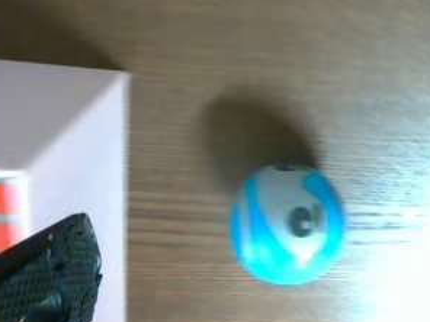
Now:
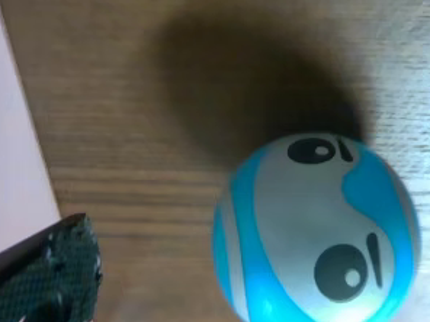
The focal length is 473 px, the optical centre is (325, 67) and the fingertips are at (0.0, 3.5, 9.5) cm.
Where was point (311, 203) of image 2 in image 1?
[284, 189]
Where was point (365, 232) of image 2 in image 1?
[313, 202]
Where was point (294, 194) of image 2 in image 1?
[276, 185]
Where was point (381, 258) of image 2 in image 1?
[321, 216]
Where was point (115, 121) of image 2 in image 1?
[173, 159]
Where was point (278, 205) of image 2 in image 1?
[268, 190]
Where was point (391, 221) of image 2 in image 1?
[328, 200]
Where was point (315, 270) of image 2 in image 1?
[285, 220]
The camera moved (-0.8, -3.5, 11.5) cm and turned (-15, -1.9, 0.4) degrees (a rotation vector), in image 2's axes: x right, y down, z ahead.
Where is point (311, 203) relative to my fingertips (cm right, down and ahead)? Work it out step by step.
Same point in image 1: (284, 189)
Lens distortion: small
Corrected for the turn = (284, 189) rotated by (15, 1.9, -0.4) degrees = (301, 63)
Shift in y = 63 − 203 = -140 px
Pixels from centre = 63 − 67 = -4 px
Depth = (focal length × move down − pixels from centre × move ahead) / shift = (473 × (-3.5) − (-4) × 11.5) / (-140) = (-1655.5 − (-46)) / (-140) = -1609.5 / (-140) = 11.5 cm
Right of the camera = (x − centre x) × depth / focal length = (311 − 325) × 11.5 / 473 = -0.3 cm
Down from the camera = (y − centre y) × depth / focal length = (203 − 67) × 11.5 / 473 = 3.3 cm
From the fingertips = (right, down, depth) − fingertips = (-0.3, 3.3, 11.5) − (0.0, 3.5, 9.5) = (-0.3, -0.2, 2.0) cm
Would the fingertips close on that exact spot? no
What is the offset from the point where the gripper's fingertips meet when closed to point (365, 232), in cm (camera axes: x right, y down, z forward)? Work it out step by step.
Same point in image 1: (313, 202)
Lens distortion: small
Corrected for the turn = (313, 202) rotated by (15, 1.9, -0.4) degrees = (329, 75)
Shift in y = 75 − 232 = -157 px
Pixels from centre = 75 − 67 = 8 px
Depth = (focal length × move down − pixels from centre × move ahead) / shift = (473 × (-3.5) − 8 × 11.5) / (-157) = (-1655.5 − 92) / (-157) = -1747.5 / (-157) = 11.1 cm
Right of the camera = (x − centre x) × depth / focal length = (365 − 325) × 11.1 / 473 = 0.9 cm
Down from the camera = (y − centre y) × depth / focal length = (232 − 67) × 11.1 / 473 = 3.9 cm
From the fingertips = (right, down, depth) − fingertips = (0.9, 3.9, 11.1) − (0.0, 3.5, 9.5) = (0.9, 0.4, 1.6) cm
Would the fingertips close on that exact spot? maybe
